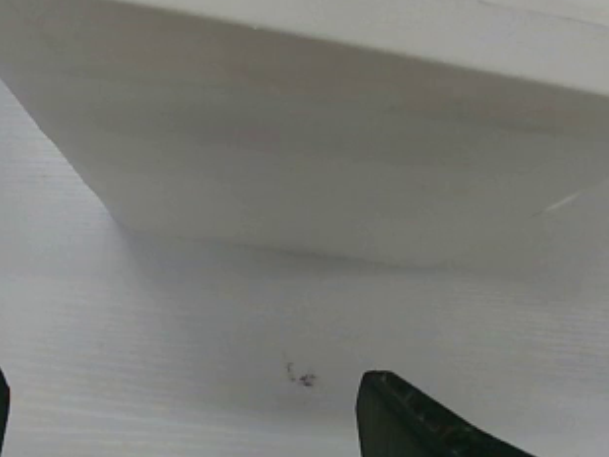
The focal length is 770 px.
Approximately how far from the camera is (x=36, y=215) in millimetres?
396

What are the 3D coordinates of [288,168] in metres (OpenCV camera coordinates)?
(-0.005, -0.018, 0.244)

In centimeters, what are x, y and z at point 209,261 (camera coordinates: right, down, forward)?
(-5.0, 1.7, 40.0)

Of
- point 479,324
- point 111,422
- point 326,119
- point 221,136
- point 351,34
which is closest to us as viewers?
point 351,34

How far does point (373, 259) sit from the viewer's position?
0.40m

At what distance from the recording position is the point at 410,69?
16.3 centimetres

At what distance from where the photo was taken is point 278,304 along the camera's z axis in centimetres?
40.0

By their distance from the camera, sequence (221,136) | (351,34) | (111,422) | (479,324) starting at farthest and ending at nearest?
1. (479,324)
2. (111,422)
3. (221,136)
4. (351,34)

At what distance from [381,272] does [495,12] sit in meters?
0.26

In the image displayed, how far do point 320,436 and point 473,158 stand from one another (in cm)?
21.7

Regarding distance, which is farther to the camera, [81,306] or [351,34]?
[81,306]

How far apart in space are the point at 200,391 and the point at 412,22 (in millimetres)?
272

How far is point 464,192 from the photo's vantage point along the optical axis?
0.25 m

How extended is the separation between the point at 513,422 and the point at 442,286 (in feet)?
0.26

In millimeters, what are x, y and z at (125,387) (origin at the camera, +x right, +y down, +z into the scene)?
(-92, 81, 384)

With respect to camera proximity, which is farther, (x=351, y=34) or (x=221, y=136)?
(x=221, y=136)

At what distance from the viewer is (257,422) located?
388mm

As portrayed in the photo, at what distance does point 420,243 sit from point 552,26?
0.18 metres

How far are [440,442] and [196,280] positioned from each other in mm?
303

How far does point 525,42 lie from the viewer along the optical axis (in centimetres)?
16.2

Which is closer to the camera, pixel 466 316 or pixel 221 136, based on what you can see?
pixel 221 136

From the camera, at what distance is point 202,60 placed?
168 millimetres

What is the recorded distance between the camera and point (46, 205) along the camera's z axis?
398mm
